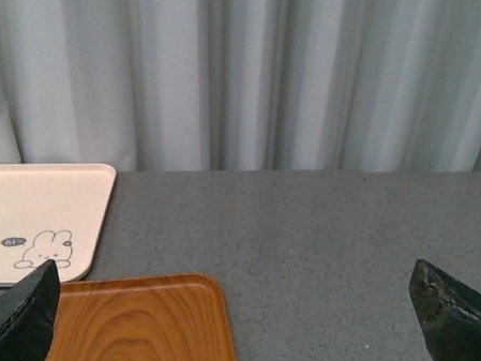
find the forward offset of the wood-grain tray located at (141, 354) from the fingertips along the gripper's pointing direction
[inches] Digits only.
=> 7.5
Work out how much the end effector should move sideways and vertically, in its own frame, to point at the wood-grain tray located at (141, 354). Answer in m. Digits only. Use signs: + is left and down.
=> [+0.056, +0.283]
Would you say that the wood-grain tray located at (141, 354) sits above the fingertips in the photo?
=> no
